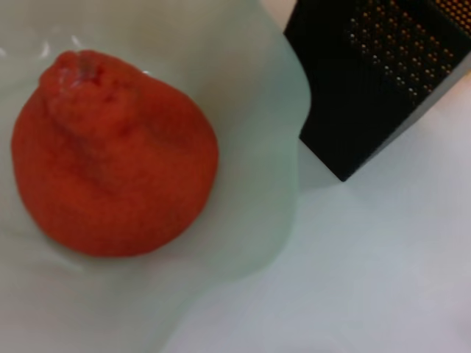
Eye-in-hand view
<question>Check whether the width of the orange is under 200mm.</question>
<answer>Yep</answer>
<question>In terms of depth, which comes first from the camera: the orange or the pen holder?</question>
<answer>The orange</answer>
